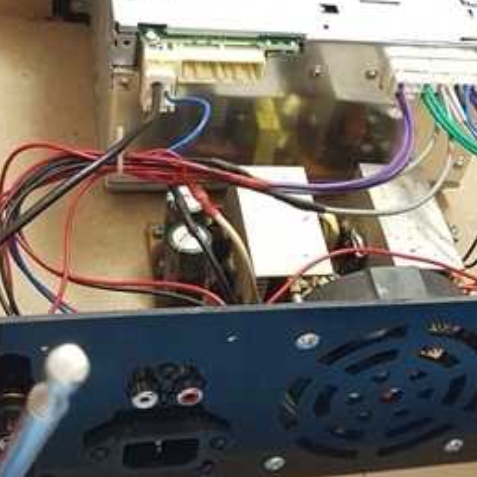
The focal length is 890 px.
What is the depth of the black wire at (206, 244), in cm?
33.6
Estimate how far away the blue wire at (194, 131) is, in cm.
37.0
